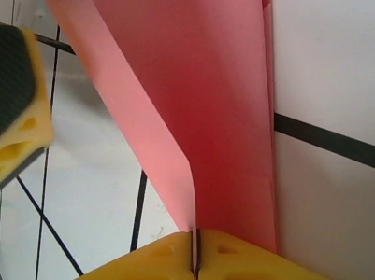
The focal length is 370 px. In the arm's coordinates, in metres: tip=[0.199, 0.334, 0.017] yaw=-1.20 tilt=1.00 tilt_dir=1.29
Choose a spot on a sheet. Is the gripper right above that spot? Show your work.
Sheet: pixel (170, 28)
Going straight down, the gripper lands at: (223, 245)
Error right in the picture ≈ -0.005 m
Error up in the picture ≈ 0.058 m
Picture right, in the arm's axes = (cos(yaw), sin(yaw)) = (cos(-1.20), sin(-1.20)) = (0.362, -0.932)
Picture up, in the arm's axes = (-sin(yaw), cos(yaw)) = (0.932, 0.362)
Move = error right × picture right + error up × picture up = -0.005 × (0.362, -0.932) + 0.058 × (0.932, 0.362) = (0.052, 0.026) m
Goal = tip + move = (0.199, 0.334) + (0.052, 0.026) = (0.251, 0.360) m
Distance to move = √(0.052² + 0.026²) = 0.058 m
Lined up (within 0.02 m)? 0.058 ≥ 0.02, so no
